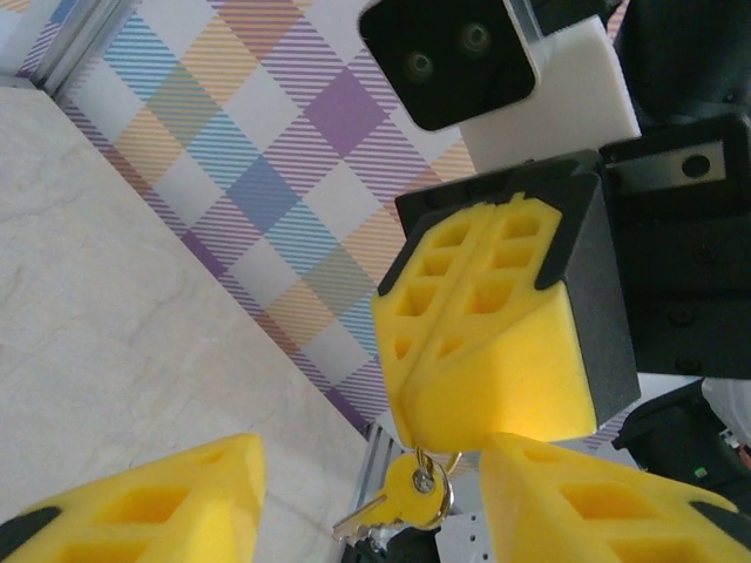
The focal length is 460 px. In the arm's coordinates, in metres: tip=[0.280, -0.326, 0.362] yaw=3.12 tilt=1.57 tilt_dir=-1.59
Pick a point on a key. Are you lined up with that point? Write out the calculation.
Key: pixel (415, 499)
Going straight down, the gripper lands at: (372, 457)
Gap right in the image ~ 0.020 m
Gap up in the image ~ 0.004 m
Image right, in the arm's axes = (cos(yaw), sin(yaw)) = (cos(3.12), sin(3.12)) = (-1.000, 0.022)
Image up, in the arm's axes = (-sin(yaw), cos(yaw)) = (-0.022, -1.000)
Move = gap right * image right + gap up * image up = 0.020 * (-1.000, 0.022) + 0.004 * (-0.022, -1.000) = (-0.020, -0.004) m
Goal = tip + move = (0.280, -0.326) + (-0.020, -0.004) = (0.260, -0.330) m
Distance to move = sqrt((-0.020)**2 + (-0.004)**2) = 0.02040 m
Lined up (within 0.02 m)? 0.02040 >= 0.02, so no
